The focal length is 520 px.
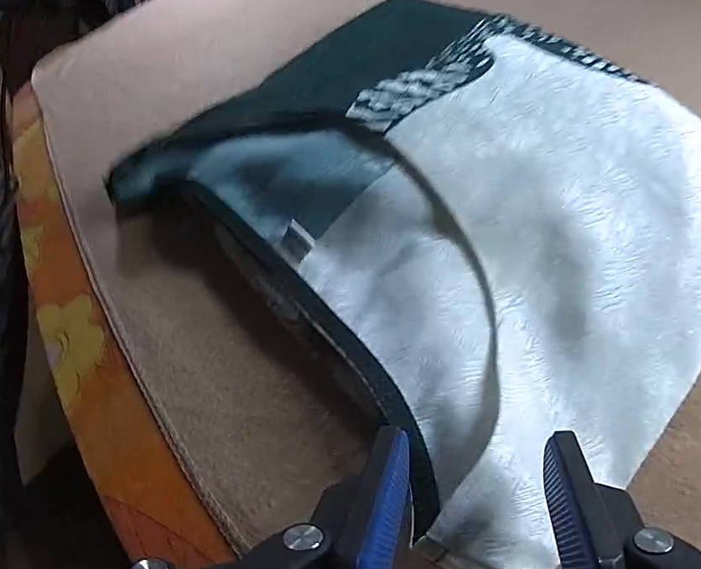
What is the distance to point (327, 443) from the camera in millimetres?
159

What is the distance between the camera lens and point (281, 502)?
0.151 metres

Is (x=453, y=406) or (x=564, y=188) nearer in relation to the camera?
(x=453, y=406)

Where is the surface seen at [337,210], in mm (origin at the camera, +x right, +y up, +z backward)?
(-5, 28, -198)

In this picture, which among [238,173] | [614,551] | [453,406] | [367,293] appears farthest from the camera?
[238,173]

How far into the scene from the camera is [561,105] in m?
0.210

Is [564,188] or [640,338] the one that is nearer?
[640,338]

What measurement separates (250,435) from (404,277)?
0.240ft

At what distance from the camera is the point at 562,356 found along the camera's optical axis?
15.1 cm

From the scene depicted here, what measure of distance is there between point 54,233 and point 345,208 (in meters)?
0.160

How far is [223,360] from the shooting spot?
0.597ft

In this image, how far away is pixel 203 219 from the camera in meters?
0.222

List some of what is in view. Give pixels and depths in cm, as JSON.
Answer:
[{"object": "garment", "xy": [590, 227], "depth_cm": 17.4}]

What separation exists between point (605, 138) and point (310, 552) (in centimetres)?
19.7

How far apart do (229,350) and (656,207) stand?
16.8 cm

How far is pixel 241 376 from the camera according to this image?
0.581ft

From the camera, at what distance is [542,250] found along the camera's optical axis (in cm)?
17.2

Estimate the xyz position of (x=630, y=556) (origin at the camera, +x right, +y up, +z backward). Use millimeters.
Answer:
(39, -41, -62)
